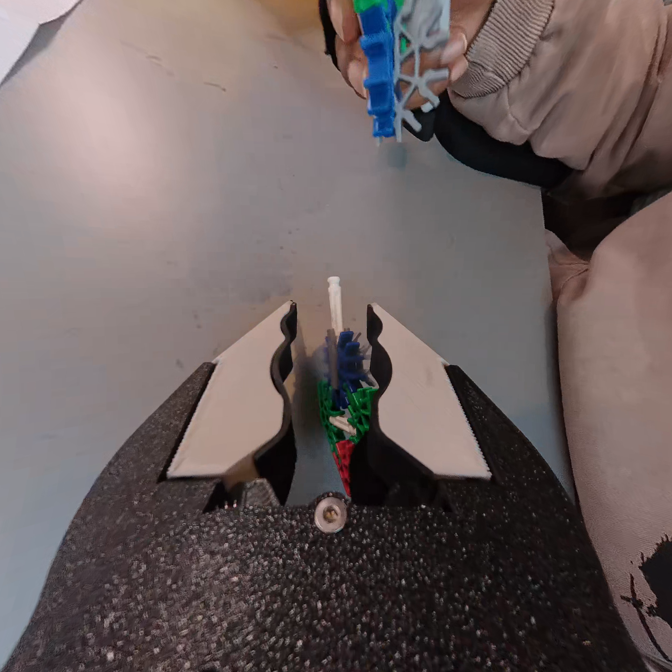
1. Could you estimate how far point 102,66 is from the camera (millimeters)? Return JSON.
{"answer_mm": 170}
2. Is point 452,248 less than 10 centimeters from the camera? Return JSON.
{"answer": false}
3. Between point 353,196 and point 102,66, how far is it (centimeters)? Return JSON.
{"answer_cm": 17.1}
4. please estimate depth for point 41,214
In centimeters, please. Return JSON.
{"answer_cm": 14.0}
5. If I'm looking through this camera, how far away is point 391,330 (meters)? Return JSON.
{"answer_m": 0.112}
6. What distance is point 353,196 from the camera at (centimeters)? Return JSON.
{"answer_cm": 21.2}
